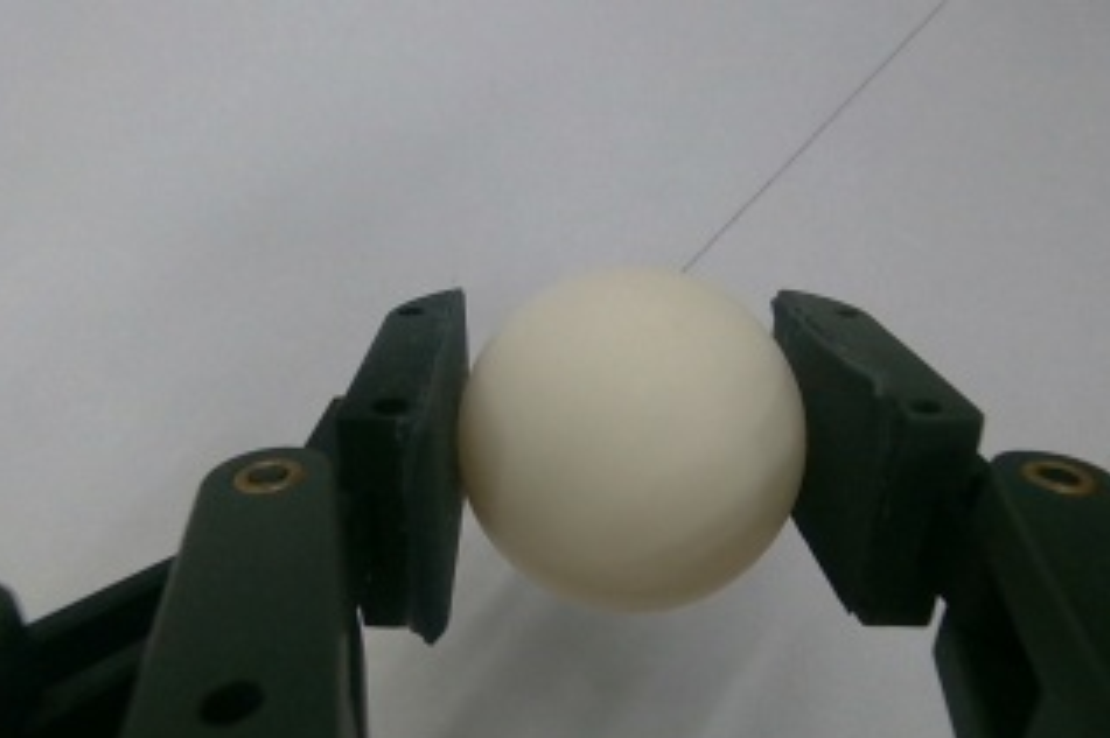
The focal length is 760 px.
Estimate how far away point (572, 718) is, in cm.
12.3
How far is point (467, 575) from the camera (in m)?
0.131
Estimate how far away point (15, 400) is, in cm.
13.6
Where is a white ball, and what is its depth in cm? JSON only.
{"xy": [628, 431], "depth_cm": 8.6}
